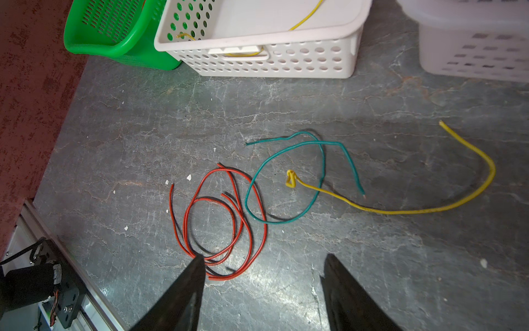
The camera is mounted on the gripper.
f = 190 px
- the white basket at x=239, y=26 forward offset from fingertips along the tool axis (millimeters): 292
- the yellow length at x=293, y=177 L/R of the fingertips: right
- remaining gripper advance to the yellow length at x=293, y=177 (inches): 5.0
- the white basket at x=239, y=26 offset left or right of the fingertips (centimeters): left: 3.7
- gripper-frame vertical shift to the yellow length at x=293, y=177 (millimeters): down: 26
